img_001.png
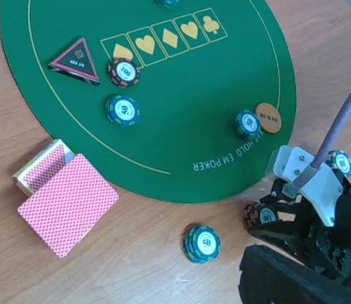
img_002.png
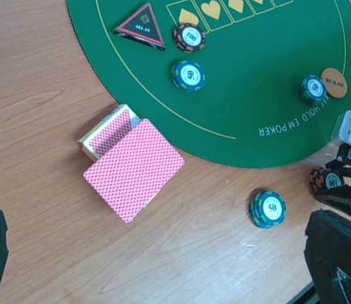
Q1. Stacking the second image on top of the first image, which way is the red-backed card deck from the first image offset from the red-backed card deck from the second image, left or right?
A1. left

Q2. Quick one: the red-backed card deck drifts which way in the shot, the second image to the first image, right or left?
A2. left

